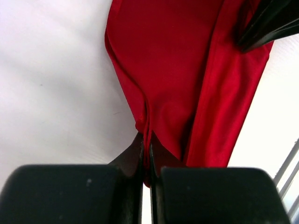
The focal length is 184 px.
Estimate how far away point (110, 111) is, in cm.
19.1
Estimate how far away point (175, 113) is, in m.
0.196
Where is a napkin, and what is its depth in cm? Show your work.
Pixel: (177, 70)
Edges: (120, 83), (258, 83)
Size in pixels = 258 - 120 = 138 px
Physical size ≈ 15.7 cm
Distance from the camera = focal length × physical size / size in pixels = 184 × 15.7 / 138 = 20.9 cm
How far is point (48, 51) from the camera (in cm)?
17.4
